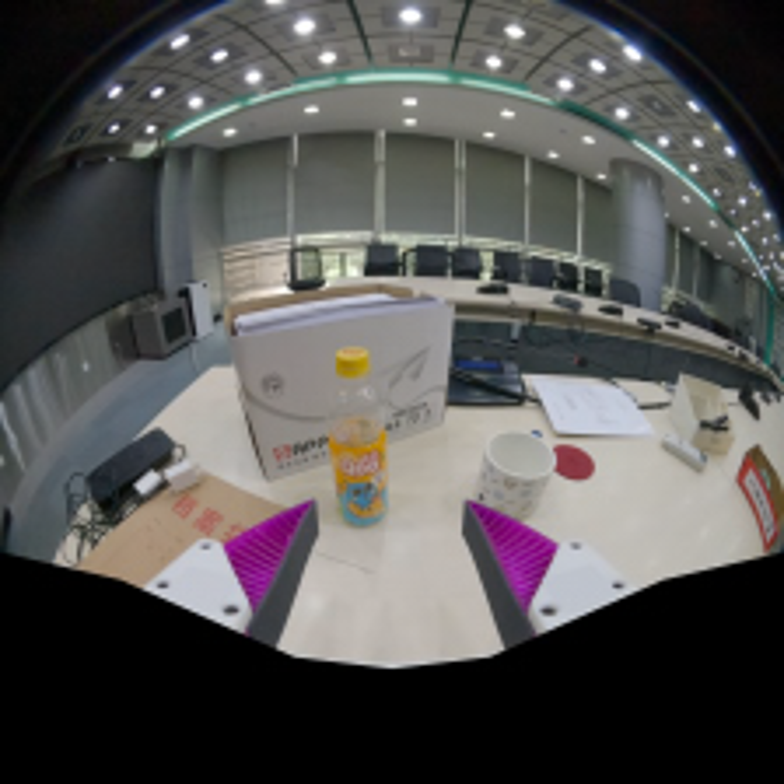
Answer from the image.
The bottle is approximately 5.1 centimetres in width.
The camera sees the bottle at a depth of 28.5 centimetres.
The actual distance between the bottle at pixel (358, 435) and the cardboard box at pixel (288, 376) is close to 13.2 centimetres.
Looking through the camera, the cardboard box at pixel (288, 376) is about 35.6 centimetres away.
